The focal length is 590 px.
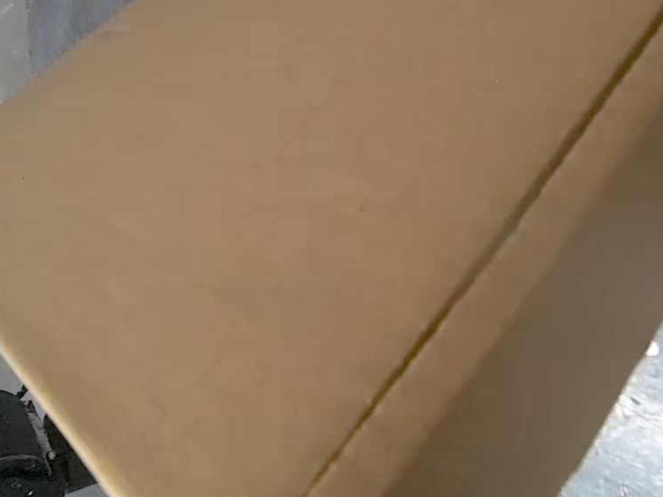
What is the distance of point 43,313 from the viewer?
0.123 metres

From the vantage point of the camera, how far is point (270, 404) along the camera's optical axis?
0.080 meters

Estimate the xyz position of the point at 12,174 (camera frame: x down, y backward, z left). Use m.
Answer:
(-0.021, -0.199, 0.099)

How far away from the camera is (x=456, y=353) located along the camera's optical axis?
0.244 feet

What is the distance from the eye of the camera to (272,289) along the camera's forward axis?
0.313 feet

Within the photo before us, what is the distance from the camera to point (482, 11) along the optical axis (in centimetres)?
12.9

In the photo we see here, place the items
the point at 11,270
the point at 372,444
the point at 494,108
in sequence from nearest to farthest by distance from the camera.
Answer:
the point at 372,444
the point at 494,108
the point at 11,270

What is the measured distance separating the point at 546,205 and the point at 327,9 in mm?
108

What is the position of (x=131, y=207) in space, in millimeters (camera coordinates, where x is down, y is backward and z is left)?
(-8, -139, 44)

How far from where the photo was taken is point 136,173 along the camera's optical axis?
0.152 meters

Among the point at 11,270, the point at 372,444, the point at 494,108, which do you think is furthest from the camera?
the point at 11,270

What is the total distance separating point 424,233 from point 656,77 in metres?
0.046

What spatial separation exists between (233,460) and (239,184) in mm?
61

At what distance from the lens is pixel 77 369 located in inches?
4.07

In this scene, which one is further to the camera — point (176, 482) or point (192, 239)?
point (192, 239)

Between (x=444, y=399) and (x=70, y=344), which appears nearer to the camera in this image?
(x=444, y=399)

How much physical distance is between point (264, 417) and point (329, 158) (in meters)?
0.052

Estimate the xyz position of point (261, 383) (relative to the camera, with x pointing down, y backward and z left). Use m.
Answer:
(0.018, -0.083, 0.009)

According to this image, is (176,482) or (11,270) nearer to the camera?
(176,482)

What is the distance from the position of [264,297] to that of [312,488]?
0.034m

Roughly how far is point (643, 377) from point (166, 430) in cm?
15.2

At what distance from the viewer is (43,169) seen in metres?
0.188

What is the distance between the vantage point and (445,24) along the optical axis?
0.133 meters
